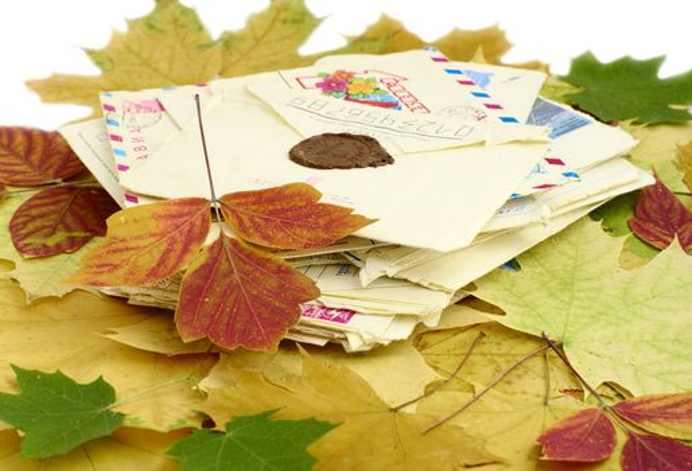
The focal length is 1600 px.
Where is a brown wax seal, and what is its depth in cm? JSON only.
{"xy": [339, 151], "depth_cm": 65.5}
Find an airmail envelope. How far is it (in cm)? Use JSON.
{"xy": [376, 193], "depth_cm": 62.6}
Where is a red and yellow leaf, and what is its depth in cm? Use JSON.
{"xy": [288, 217], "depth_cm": 60.4}
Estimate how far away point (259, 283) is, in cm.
58.3
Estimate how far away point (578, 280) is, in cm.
63.0
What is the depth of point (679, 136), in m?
0.759
